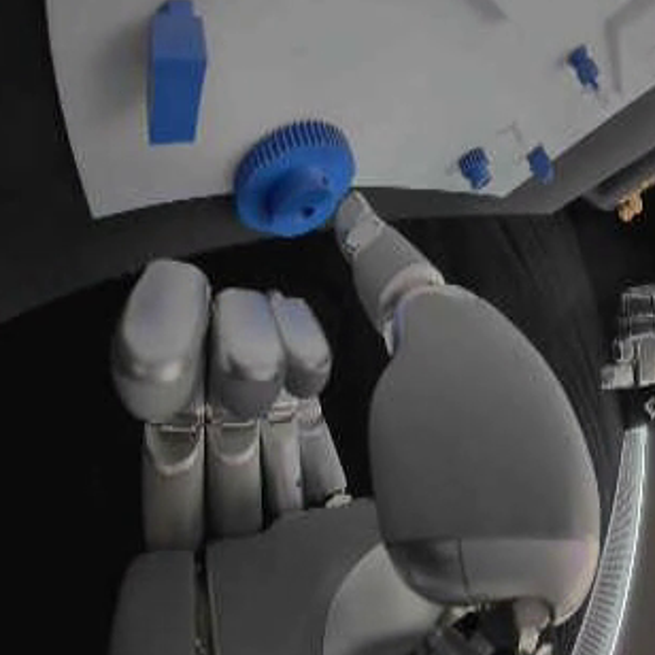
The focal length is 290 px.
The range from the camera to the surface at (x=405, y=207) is 253 millimetres.
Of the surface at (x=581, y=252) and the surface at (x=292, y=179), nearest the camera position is the surface at (x=292, y=179).
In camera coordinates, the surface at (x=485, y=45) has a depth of 93 millimetres.
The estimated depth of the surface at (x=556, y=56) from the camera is 100 millimetres.
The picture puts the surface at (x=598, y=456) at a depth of 1266 millimetres.
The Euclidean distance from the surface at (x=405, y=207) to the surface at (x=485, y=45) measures 160 millimetres.
